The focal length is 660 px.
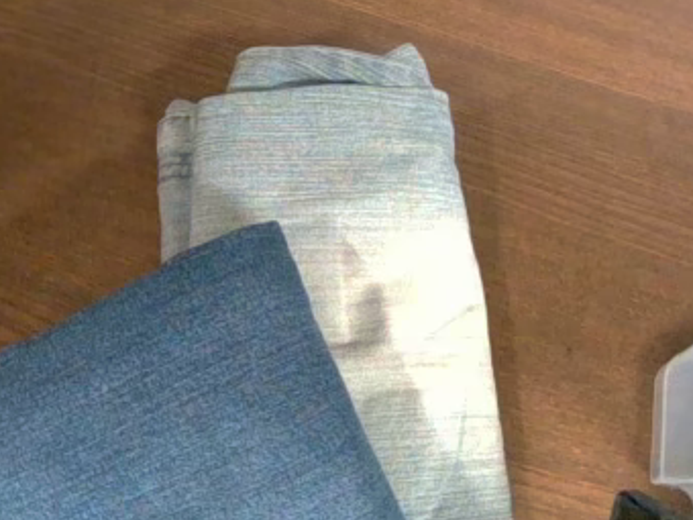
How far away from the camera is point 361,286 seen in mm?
301

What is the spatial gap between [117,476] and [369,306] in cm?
13.1

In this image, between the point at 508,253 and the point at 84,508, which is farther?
the point at 508,253

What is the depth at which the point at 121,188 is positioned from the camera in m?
0.357

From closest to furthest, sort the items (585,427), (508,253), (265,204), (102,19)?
(265,204) < (585,427) < (508,253) < (102,19)

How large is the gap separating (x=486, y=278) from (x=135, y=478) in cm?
21.6

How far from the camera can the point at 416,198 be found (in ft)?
1.045

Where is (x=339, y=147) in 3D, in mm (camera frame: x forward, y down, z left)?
(312, -52, 4)

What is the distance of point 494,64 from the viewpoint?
42.8 cm

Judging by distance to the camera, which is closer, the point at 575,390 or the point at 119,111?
the point at 575,390

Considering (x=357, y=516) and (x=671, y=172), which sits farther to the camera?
(x=671, y=172)

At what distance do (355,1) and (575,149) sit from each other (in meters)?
0.167

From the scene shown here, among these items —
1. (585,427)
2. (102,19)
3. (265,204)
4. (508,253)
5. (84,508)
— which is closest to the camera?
(84,508)

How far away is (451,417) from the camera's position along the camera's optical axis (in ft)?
0.950

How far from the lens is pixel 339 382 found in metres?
0.242

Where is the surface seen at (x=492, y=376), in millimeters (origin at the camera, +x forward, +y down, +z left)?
(314, 55, -67)

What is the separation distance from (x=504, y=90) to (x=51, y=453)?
32.9 cm

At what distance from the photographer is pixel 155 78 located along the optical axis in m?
0.390

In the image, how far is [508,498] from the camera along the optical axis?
0.295 metres

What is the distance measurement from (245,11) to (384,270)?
213 millimetres

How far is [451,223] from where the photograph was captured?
12.77 inches

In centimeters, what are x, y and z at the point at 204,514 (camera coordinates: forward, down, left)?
(21.9, 8.7, 4.9)

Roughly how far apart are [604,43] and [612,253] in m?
0.151
